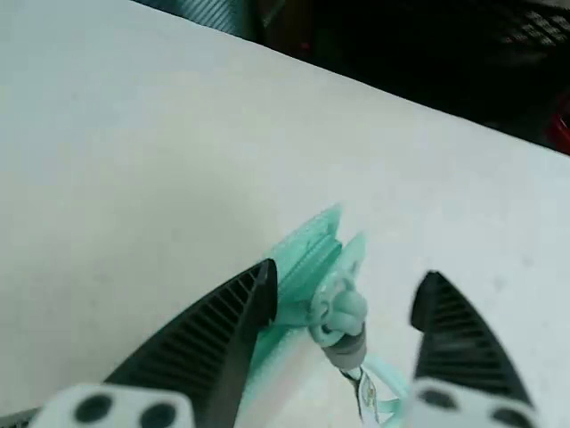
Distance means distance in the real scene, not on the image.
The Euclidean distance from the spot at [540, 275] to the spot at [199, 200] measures 29.4cm.
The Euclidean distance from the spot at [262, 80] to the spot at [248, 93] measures 2.0cm.
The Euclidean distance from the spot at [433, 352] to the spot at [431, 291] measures 2.6cm.
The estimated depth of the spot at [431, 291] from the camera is 11.8cm.
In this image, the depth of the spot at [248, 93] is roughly 39.8cm.
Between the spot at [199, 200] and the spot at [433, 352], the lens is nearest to the spot at [433, 352].
